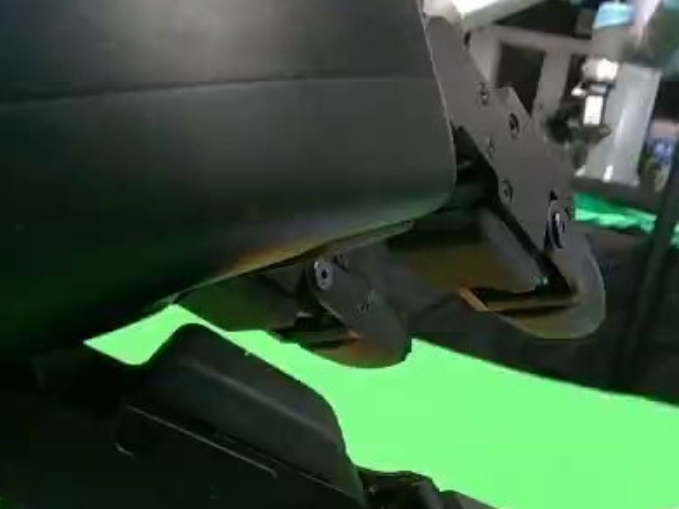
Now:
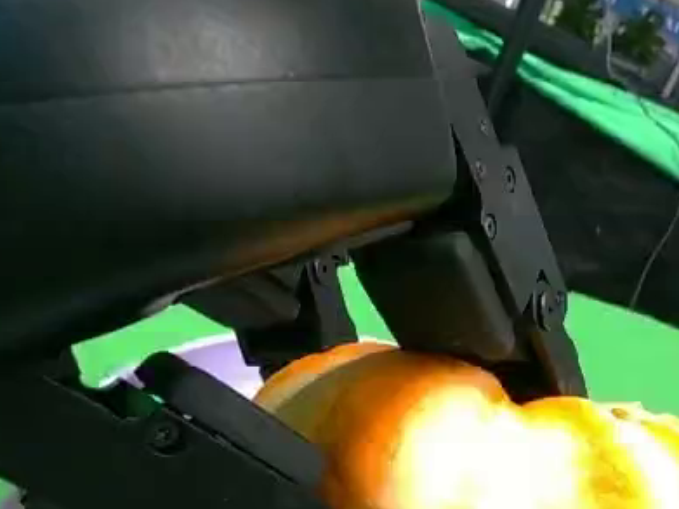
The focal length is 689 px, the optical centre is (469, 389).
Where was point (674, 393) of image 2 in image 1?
out of view
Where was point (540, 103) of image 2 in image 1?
out of view
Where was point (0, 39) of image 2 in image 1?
on the gripper
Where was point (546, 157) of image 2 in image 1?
out of view
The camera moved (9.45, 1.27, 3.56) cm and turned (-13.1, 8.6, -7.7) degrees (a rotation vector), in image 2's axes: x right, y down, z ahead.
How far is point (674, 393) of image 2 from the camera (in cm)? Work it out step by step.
In image 1: out of view, so can't triangulate
Depth ~ 37.5 cm
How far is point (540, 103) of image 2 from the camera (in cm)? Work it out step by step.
In image 1: out of view, so can't triangulate
Depth ~ 71.0 cm
